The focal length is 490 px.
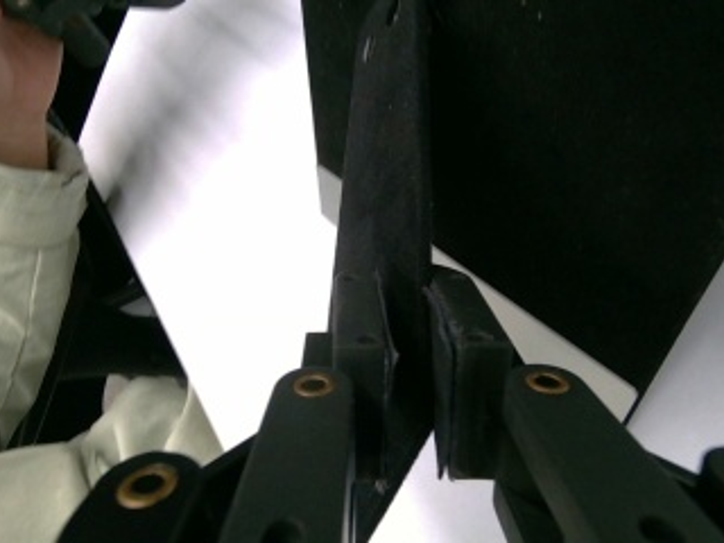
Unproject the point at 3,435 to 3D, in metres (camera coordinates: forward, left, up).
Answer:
(0.428, 0.317, -0.145)

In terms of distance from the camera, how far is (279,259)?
26.6 centimetres

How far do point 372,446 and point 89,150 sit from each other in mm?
490

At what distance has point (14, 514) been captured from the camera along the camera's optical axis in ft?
0.960

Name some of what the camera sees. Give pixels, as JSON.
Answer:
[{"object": "strip", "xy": [383, 213]}]

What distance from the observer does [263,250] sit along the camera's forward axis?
277 mm

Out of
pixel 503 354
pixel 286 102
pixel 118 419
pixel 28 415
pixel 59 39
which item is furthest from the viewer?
pixel 28 415

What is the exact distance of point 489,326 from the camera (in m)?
0.076

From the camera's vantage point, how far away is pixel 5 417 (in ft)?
1.383

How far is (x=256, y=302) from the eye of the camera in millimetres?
274

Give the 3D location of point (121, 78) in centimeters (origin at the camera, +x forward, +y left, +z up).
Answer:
(43.3, 21.4, 17.2)

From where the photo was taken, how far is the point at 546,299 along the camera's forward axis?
0.165 metres

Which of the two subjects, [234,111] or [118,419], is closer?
[234,111]

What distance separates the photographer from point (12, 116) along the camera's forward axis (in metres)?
0.314

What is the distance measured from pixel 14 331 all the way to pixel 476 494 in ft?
1.272

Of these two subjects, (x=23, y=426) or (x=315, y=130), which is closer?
(x=315, y=130)

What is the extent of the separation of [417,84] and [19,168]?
1.142ft
